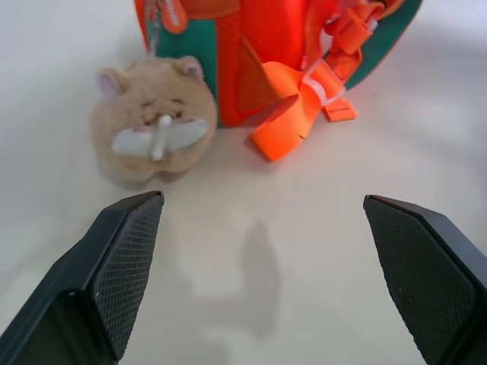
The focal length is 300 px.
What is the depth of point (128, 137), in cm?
16.4
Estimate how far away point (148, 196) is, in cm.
9.3
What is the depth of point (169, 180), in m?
0.208
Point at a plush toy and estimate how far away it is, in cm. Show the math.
Location: (154, 125)
Edge pixels: (92, 130), (214, 103)
Apparent size = sqrt((214 - 92)^2 + (130 - 103)^2) = 125 px
Physical size: about 7.3 cm
Distance = focal length * physical size / apparent size = 300 * 7.3 / 125 = 17.5 cm
